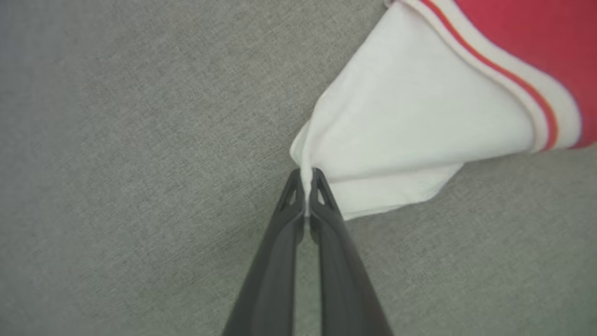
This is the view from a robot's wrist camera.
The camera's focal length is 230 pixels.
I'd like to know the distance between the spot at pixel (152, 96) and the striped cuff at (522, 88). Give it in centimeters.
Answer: roughly 21 cm
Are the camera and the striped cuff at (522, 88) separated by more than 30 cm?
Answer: no
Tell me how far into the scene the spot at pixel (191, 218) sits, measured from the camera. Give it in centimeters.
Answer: roughly 13 cm
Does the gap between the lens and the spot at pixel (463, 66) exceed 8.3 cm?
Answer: yes
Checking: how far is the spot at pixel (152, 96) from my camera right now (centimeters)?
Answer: roughly 13 cm
